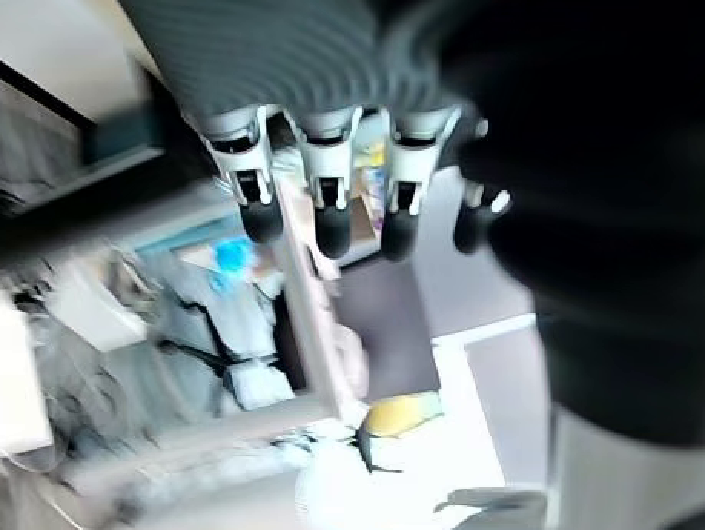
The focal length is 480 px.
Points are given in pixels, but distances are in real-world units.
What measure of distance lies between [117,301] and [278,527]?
615 millimetres

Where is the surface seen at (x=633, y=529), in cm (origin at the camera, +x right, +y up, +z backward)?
(4.0, -3.7, -6.0)

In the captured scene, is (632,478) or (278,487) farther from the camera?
(278,487)

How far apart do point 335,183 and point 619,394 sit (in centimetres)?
13.3

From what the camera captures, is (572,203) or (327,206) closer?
(572,203)

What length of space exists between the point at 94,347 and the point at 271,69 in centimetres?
126.4

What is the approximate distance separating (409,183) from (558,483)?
111 millimetres

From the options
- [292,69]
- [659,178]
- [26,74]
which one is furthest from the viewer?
[26,74]

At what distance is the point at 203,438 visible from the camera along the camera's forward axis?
3.156 ft

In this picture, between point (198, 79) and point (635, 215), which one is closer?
point (635, 215)

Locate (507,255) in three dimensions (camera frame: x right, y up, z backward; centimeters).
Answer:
(2.0, 0.1, -5.9)

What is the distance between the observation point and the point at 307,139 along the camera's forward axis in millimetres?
156

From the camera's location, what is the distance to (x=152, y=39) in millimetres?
71

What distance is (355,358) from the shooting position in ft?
3.180

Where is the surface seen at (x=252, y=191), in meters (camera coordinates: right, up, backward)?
(-0.032, 0.023, -0.165)

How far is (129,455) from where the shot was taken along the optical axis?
0.996 metres

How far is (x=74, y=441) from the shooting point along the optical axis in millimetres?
1025

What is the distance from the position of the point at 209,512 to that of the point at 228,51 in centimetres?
113.9

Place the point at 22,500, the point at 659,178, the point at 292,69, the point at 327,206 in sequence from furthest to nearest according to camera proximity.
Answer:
the point at 22,500
the point at 327,206
the point at 292,69
the point at 659,178

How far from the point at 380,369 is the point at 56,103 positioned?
1.084 metres

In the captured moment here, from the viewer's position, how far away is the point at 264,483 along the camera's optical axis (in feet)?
3.518

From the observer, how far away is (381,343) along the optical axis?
1.057 metres

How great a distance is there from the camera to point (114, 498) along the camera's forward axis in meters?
1.060
